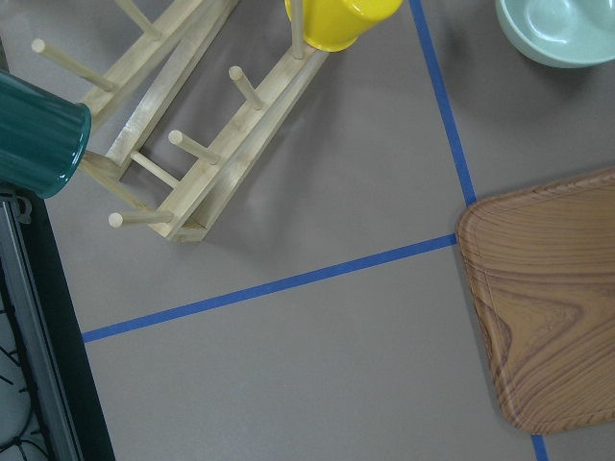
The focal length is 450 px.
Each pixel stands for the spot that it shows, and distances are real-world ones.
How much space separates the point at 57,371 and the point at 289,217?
1140 millimetres

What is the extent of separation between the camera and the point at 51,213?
1.449 feet

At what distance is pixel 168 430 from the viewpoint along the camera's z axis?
1.419 feet

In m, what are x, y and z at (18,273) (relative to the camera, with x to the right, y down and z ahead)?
(-0.798, 0.111, 1.230)

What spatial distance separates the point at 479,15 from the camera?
407mm

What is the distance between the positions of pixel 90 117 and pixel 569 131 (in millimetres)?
397

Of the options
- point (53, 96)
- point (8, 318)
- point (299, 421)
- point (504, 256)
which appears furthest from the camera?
point (8, 318)

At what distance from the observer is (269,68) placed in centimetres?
42.4

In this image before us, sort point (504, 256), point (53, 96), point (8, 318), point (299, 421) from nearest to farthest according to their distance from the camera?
1. point (53, 96)
2. point (504, 256)
3. point (299, 421)
4. point (8, 318)

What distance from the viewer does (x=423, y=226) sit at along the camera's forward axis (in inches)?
16.22

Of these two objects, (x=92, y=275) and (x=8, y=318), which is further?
(x=8, y=318)

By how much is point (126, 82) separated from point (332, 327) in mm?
274

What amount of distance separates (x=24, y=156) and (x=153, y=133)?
0.16 metres

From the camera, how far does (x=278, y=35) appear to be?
42.4cm

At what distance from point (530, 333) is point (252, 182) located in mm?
286

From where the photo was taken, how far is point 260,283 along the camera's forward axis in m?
0.43

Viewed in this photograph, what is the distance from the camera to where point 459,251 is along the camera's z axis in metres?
0.41

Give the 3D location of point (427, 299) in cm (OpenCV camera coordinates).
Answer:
(11.0, 6.1, 41.2)

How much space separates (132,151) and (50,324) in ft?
3.54

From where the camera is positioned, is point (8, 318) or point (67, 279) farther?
point (8, 318)

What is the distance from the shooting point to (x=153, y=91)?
1.370ft

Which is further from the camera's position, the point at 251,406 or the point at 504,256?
the point at 251,406

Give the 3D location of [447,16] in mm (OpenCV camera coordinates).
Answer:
(128, -199, 410)
